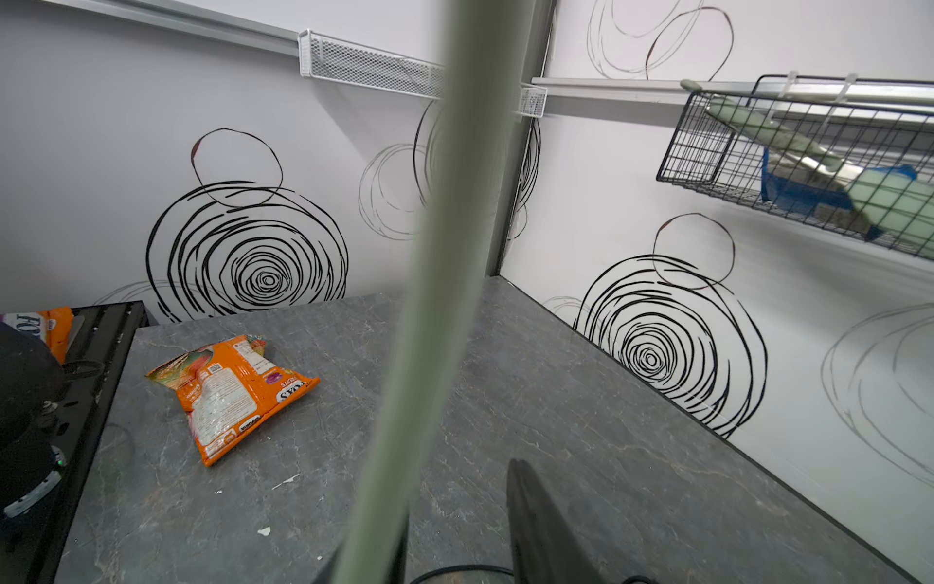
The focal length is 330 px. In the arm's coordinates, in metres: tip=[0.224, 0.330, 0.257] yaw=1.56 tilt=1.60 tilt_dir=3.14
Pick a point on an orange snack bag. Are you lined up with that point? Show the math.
Orange snack bag: pixel (227, 390)
Spot straight below the gripper: (452, 476)
Error right in the picture: about -0.227 m
Error up in the picture: about 0.227 m
Picture right, in the arm's axes = (cos(yaw), sin(yaw)) = (cos(1.56), sin(1.56)) = (0.011, 1.000)
Picture up, in the arm's axes = (-sin(yaw), cos(yaw)) = (-1.000, 0.011)
Move = error right * picture right + error up * picture up = -0.227 * (0.011, 1.000) + 0.227 * (-1.000, 0.011) = (-0.229, -0.225) m
New position = tip + move = (0.224, 0.330) + (-0.229, -0.225) = (-0.005, 0.105) m
Length of the move = sqrt((-0.229)^2 + (-0.225)^2) = 0.321 m
Lined up (within 0.02 m)? 0.321 >= 0.02, so no
